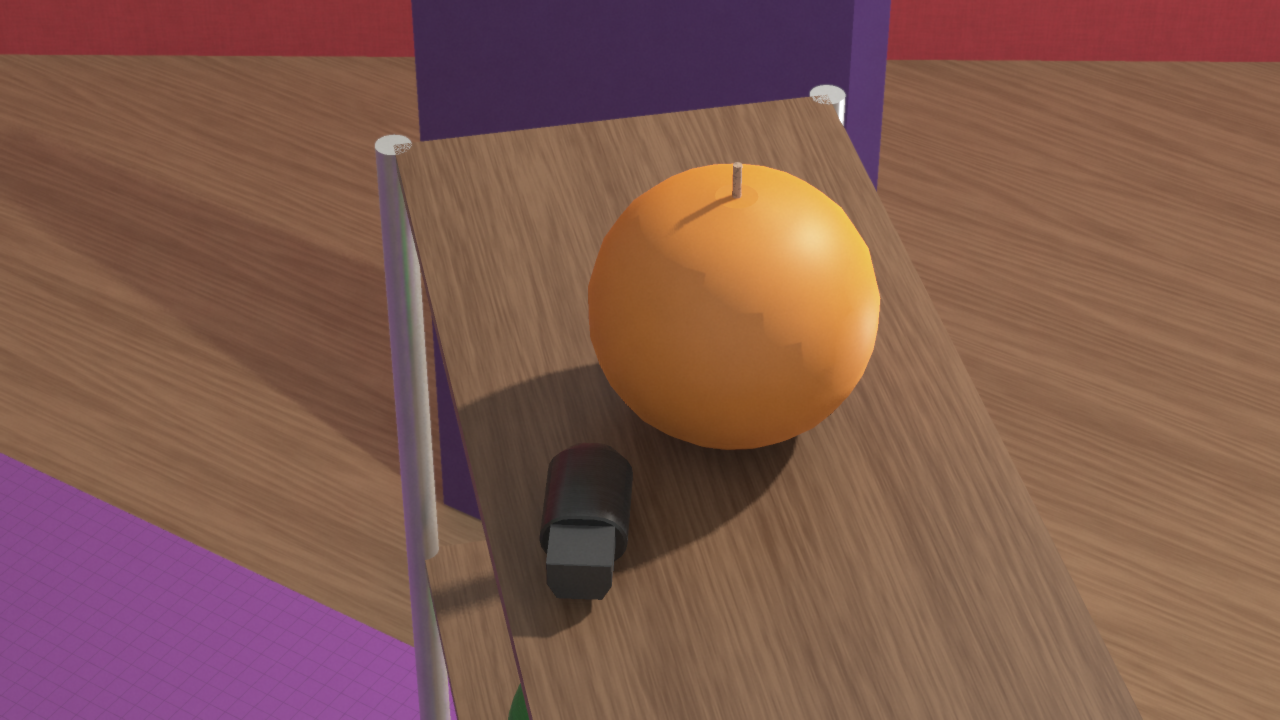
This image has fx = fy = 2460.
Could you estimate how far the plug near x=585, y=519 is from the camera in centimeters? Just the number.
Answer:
65.3
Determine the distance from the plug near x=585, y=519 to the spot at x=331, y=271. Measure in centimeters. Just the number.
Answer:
266.1
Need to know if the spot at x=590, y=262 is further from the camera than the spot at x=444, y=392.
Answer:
No
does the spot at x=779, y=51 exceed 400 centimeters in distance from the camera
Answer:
No
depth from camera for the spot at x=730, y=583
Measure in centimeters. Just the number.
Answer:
65.8
